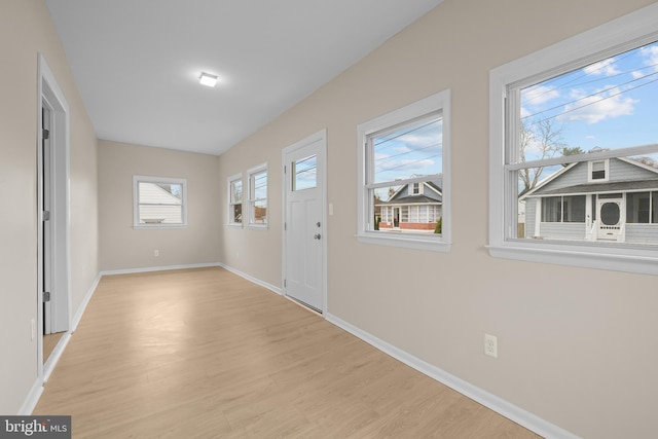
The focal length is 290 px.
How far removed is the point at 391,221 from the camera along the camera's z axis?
8.71ft

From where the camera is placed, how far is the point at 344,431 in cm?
158

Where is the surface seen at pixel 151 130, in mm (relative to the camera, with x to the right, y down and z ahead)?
(-3136, -1582, 5070)

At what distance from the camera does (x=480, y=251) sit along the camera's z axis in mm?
1859

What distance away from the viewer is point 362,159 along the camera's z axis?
284 centimetres

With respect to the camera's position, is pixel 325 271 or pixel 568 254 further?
pixel 325 271

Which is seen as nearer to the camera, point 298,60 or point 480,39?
point 480,39

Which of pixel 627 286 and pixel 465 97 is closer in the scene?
pixel 627 286

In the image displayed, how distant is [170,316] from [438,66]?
3.73m

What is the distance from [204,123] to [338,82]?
8.90 ft

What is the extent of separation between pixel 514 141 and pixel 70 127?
413 centimetres

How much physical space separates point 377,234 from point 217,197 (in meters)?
5.37

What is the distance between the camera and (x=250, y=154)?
535 centimetres

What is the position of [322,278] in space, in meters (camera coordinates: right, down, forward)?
(-0.08, 0.70, 3.40)

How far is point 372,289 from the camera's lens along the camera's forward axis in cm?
269

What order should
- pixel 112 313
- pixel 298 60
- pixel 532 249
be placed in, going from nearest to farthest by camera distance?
pixel 532 249 < pixel 298 60 < pixel 112 313

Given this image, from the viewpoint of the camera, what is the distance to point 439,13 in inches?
82.6

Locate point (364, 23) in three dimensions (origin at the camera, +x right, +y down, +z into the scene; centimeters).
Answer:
(29, -159, 231)

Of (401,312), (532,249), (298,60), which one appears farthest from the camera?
(298,60)

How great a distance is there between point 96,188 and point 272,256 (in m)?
3.72

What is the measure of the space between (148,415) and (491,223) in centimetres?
237

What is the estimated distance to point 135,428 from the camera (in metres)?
1.58

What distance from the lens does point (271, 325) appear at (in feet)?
10.2
